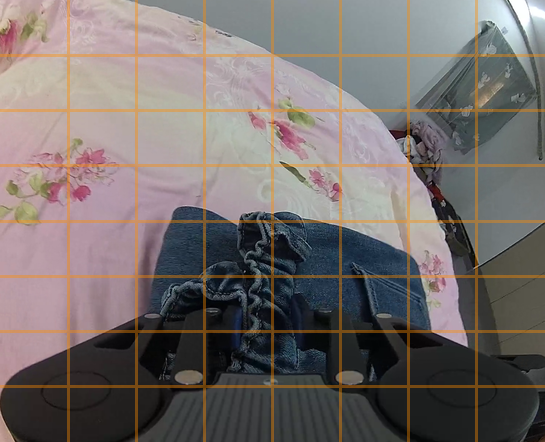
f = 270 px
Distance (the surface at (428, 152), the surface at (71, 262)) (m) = 1.99
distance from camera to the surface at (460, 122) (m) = 1.74
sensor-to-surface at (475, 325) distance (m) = 1.80
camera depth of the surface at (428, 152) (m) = 1.63
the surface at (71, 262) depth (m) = 0.18
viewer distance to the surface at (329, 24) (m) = 1.27
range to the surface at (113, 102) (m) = 0.28
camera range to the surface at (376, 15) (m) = 1.19
